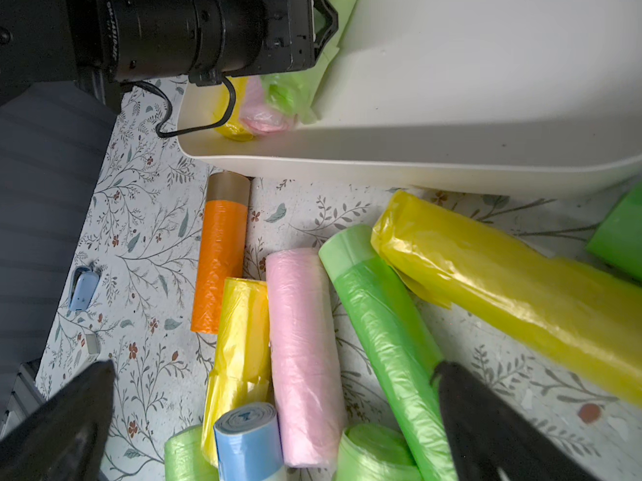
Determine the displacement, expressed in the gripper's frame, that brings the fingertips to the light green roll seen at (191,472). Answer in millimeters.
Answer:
70 millimeters left, 211 millimeters down, 77 millimeters forward
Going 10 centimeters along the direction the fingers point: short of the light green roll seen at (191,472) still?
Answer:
no
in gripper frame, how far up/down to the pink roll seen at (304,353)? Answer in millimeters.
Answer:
107 millimeters down
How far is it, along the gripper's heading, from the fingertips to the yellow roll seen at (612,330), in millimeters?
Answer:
around 45 millimeters
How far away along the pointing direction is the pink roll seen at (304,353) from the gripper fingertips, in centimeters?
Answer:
around 9.6 centimeters
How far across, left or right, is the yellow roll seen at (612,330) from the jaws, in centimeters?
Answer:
14.9 centimeters right
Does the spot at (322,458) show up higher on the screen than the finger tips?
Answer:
no
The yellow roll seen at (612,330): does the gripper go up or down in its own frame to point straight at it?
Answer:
down
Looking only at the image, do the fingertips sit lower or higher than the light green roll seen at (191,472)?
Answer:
higher
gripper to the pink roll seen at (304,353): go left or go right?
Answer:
right
